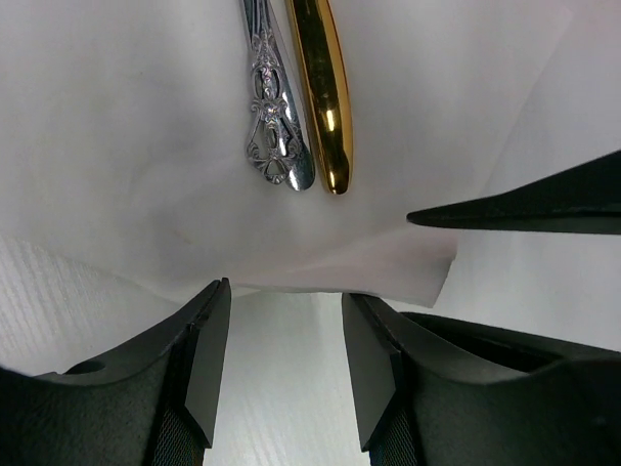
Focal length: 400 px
Is the ornate silver handle at (276, 147) more than 50 mm off the line the gripper points along? Answer: no
Up or down: where is the golden handle at (310, 14) in the image relative to the ornate silver handle at (276, 147)? Answer: up
